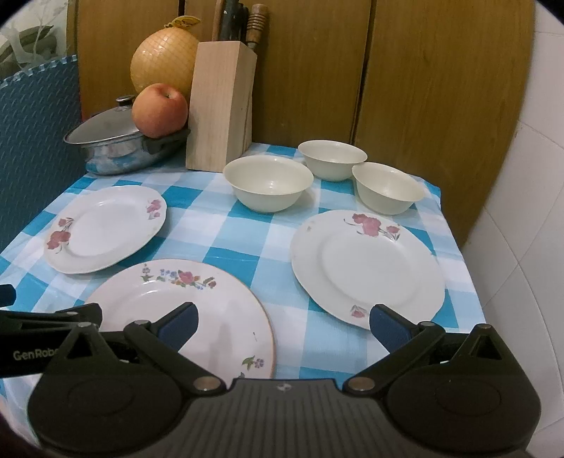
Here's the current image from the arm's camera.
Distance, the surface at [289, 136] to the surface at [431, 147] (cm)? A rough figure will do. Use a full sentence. The estimated distance from the surface at [431, 147] to the surface at [289, 136] is 30 cm.
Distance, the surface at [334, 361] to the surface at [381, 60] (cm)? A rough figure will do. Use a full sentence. The estimated distance from the surface at [381, 60] to the surface at [334, 361] is 48 cm.
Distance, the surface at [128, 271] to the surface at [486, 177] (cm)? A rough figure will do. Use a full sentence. The estimated distance from the surface at [486, 177] to the surface at [128, 271] is 68 cm.
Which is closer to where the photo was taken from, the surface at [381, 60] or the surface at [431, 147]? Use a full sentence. For the surface at [381, 60] versus the surface at [431, 147], closer to the camera is the surface at [381, 60].
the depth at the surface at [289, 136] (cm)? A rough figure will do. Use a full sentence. The range from the camera to the surface at [289, 136] is 51 cm.
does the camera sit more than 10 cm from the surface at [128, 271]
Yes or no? Yes
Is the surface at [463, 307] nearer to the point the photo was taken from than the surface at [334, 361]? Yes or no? No
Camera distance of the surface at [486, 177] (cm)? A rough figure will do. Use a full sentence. Relative to the camera, the surface at [486, 177] sits at a depth of 46 cm.
